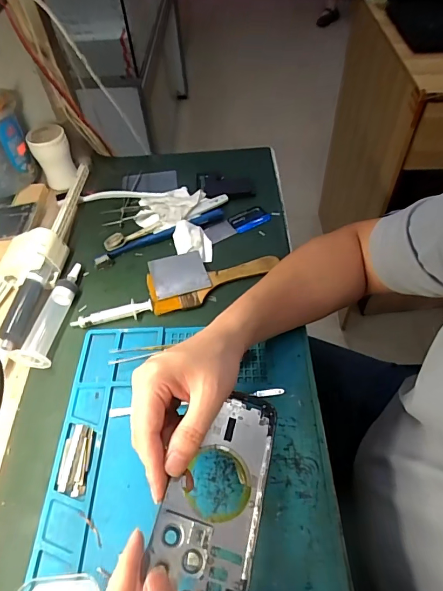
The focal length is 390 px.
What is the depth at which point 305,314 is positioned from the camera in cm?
41.0

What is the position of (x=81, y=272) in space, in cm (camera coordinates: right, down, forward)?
(-17.9, -3.0, 50.3)

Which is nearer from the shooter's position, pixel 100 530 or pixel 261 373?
pixel 100 530

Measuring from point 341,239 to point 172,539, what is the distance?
0.335m

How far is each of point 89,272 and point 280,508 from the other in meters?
0.351

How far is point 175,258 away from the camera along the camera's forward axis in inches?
19.82

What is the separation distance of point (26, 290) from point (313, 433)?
0.353 m

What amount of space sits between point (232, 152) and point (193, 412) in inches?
19.24

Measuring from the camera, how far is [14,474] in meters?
0.365

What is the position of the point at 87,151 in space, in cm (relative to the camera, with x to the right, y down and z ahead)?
(-22.0, -23.7, 64.4)

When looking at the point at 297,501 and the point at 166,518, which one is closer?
the point at 166,518

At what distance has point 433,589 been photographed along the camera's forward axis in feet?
0.963

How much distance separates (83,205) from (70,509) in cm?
41.7

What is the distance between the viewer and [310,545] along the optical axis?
316 millimetres

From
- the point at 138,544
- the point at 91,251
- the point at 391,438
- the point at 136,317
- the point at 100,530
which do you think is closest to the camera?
the point at 138,544

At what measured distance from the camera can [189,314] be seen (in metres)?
0.464

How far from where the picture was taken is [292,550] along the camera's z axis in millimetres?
315

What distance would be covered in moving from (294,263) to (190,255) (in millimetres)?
152

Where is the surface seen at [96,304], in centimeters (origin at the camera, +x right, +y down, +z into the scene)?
(-15.0, 1.1, 47.2)

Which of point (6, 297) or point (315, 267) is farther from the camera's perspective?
point (6, 297)

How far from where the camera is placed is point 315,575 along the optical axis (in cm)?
30.5

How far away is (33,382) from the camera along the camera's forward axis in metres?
0.419

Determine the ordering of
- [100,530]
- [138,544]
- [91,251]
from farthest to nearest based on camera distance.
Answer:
[91,251] → [100,530] → [138,544]
